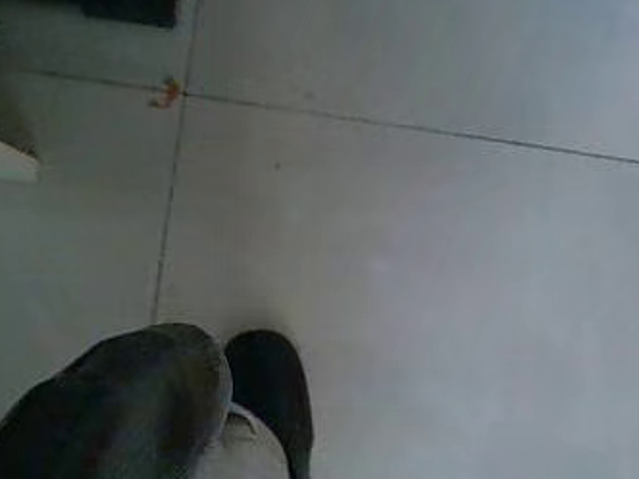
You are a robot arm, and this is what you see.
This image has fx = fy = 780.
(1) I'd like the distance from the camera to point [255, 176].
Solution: 638 millimetres
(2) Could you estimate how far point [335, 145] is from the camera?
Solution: 639 millimetres
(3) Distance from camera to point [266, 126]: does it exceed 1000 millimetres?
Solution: No
